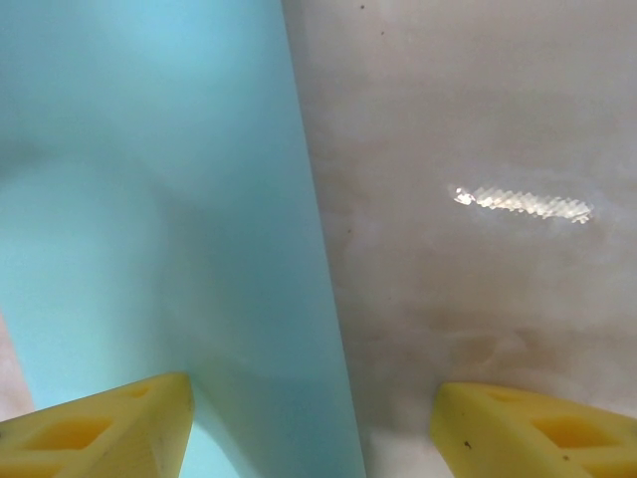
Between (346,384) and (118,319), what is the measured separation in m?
0.053

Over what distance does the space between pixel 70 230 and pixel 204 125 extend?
0.038 m

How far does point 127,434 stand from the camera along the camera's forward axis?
0.065m

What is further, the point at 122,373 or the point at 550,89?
the point at 122,373

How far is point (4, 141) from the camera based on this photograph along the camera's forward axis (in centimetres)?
8.0

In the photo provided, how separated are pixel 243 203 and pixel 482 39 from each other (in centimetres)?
5.2

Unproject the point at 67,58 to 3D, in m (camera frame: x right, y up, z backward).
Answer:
(-0.048, 0.035, -0.074)

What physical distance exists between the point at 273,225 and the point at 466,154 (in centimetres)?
3.9

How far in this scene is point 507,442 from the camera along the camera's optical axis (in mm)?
65

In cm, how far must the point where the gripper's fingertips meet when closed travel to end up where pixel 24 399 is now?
7.5

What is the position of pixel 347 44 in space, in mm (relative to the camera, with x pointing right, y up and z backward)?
(5, 35, -69)

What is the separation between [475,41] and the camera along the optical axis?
0.218 feet

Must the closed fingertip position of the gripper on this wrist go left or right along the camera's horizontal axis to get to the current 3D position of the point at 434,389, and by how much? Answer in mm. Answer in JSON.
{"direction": "right", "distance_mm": 24}

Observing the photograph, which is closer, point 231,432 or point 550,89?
point 550,89

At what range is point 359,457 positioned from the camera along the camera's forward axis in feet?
0.297

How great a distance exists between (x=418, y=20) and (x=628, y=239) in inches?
2.18

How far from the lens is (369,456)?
90mm

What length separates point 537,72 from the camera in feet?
0.219

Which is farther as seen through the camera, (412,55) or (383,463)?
(383,463)

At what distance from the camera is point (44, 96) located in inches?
3.00

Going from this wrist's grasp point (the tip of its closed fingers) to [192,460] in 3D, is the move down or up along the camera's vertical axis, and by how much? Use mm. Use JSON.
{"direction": "down", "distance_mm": 18}

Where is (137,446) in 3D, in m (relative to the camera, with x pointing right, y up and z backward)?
(-0.032, -0.036, -0.068)

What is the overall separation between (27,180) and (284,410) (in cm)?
7.4

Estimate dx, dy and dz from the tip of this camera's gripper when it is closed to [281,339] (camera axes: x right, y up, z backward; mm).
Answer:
(-9, 15, 10)

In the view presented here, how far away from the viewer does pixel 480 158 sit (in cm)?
7.1
